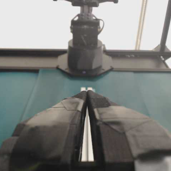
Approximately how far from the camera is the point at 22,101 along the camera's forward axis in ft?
1.558

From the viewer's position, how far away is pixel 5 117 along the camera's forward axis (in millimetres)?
428

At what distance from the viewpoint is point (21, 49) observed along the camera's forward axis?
2.306 feet

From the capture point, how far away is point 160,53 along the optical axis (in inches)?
28.83

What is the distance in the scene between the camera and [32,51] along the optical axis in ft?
2.307

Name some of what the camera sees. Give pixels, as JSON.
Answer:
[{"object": "rail", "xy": [88, 137]}]

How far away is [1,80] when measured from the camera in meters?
0.552
